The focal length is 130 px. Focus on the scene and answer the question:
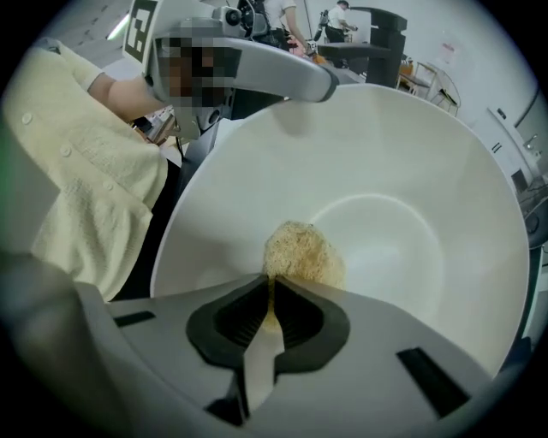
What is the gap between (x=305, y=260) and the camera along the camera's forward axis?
11.1cm

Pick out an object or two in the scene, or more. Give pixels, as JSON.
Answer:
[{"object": "sponge", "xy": [304, 252]}, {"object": "pan", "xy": [412, 188]}]
